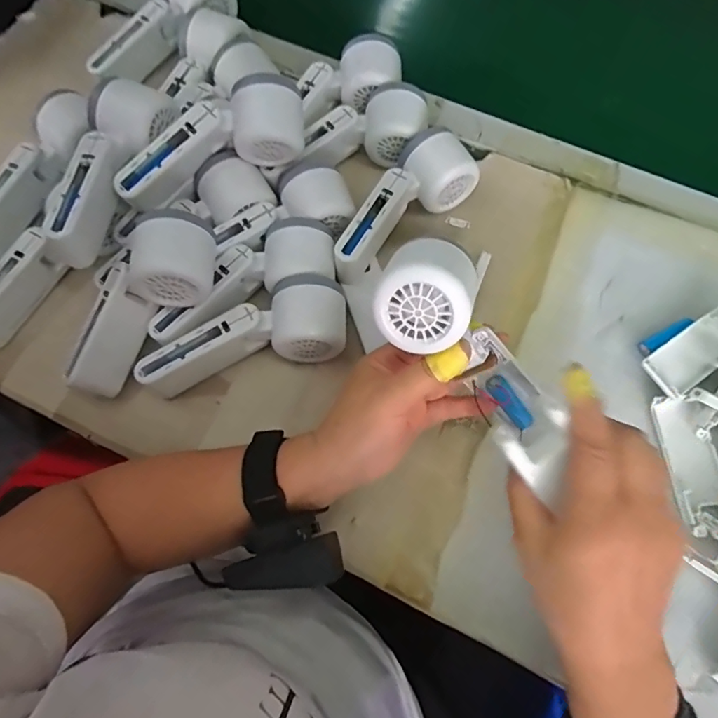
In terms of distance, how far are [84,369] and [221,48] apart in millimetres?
312

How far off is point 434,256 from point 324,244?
0.143 m

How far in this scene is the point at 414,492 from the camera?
0.387m

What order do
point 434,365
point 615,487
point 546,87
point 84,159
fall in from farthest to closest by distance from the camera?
point 546,87 > point 84,159 > point 434,365 > point 615,487

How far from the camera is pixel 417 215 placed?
0.461 meters

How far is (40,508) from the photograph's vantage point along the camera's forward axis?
30.9 centimetres

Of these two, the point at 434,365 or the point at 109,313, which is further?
the point at 109,313

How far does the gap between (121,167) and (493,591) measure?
1.388 feet

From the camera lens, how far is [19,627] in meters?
0.238

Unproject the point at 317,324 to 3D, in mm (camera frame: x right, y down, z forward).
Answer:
(-32, -27, 383)

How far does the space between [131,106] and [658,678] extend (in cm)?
50.2

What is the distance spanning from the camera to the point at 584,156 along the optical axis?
48.1 cm

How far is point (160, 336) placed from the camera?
39.3 cm

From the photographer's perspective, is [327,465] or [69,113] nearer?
[327,465]

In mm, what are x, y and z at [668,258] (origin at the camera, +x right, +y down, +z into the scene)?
(278, -90, 444)

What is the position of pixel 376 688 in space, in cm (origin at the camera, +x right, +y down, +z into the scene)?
(1.3, 25.6, 39.2)

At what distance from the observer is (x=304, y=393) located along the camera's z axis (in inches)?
16.58

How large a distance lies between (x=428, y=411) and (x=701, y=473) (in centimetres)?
21.8

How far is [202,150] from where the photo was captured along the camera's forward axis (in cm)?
40.9

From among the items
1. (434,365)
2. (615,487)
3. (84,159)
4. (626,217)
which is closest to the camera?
(615,487)

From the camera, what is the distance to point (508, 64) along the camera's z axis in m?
0.770

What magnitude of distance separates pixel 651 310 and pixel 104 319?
449 mm

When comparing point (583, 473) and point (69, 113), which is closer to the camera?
point (583, 473)
